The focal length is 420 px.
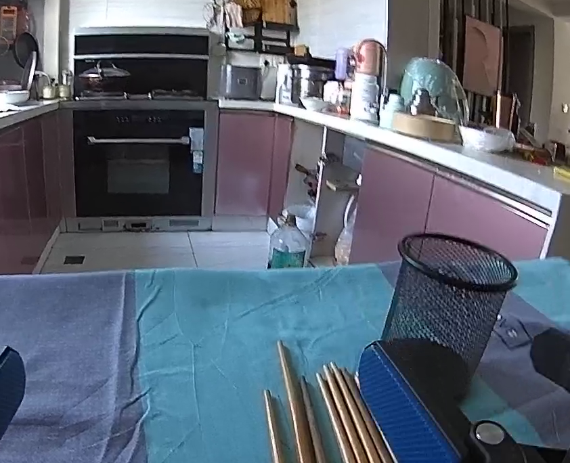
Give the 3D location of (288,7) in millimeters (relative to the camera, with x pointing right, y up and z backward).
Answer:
(93, 1540, -2611)

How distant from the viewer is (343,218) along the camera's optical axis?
6.192ft

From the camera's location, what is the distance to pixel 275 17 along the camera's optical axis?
260.2cm

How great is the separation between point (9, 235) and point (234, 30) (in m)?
2.000

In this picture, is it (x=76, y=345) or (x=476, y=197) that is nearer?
(x=76, y=345)

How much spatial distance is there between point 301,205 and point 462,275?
1.802 meters

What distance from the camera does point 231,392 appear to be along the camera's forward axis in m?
0.251

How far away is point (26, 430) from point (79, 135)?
2.164 metres

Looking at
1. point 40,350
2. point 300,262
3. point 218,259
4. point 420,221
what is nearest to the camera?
point 40,350

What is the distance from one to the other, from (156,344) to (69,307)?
0.084 metres

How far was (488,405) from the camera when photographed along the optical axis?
25.8cm

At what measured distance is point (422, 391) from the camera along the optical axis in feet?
0.298

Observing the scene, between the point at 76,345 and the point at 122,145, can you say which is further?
the point at 122,145

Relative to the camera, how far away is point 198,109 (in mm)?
2182

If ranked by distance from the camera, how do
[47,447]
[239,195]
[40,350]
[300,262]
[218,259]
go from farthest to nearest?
1. [239,195]
2. [218,259]
3. [300,262]
4. [40,350]
5. [47,447]

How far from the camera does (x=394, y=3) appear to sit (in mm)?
1664

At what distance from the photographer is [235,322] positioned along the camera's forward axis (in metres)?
0.328

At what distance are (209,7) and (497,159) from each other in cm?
222.6

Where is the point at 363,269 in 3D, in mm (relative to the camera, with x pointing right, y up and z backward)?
(84, -39, -434)

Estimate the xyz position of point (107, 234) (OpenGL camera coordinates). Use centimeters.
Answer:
(-100.1, -1.8, -222.3)

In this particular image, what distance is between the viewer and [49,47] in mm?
2160

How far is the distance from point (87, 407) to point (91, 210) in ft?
7.289

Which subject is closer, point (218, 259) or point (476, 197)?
point (476, 197)
